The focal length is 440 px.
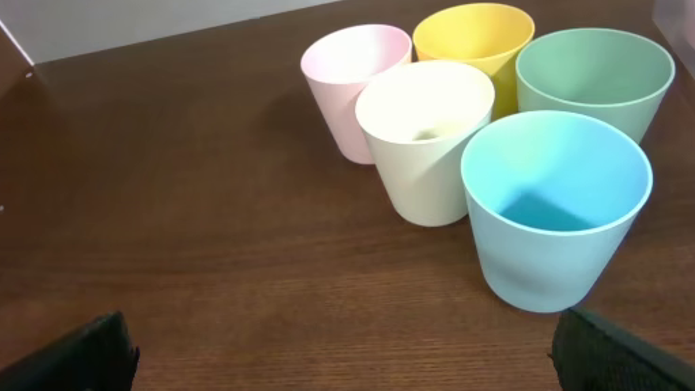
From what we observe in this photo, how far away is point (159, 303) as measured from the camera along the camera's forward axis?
11.64 inches

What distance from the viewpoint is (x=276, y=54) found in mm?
507

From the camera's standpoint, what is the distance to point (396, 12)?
51.4 cm

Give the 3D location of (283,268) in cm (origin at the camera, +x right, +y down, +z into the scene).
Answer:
(-4.2, 4.7, 29.2)

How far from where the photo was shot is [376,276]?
0.894ft

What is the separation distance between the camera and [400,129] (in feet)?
0.968

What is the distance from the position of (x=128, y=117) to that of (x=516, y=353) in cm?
45.0

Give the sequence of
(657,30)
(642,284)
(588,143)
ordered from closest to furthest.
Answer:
(588,143)
(642,284)
(657,30)

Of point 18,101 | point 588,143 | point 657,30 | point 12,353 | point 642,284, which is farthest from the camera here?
point 18,101

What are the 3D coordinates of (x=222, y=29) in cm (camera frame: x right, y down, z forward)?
(-17.3, -23.0, 60.0)

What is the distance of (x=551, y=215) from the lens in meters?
0.251

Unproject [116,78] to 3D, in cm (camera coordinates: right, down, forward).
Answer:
(-30.0, -15.3, 56.6)

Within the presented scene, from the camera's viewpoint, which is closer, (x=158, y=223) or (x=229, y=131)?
(x=158, y=223)

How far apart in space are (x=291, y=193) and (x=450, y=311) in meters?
0.152

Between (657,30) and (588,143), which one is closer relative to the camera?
(588,143)

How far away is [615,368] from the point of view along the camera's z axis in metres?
0.076

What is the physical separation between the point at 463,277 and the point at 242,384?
13.7 cm

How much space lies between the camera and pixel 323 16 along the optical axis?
555 mm

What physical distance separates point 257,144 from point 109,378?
12.51 inches

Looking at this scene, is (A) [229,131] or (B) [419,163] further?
(A) [229,131]

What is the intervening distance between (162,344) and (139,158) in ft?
0.704

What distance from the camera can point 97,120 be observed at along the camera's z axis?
1.626 ft

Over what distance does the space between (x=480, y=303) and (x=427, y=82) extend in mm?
137
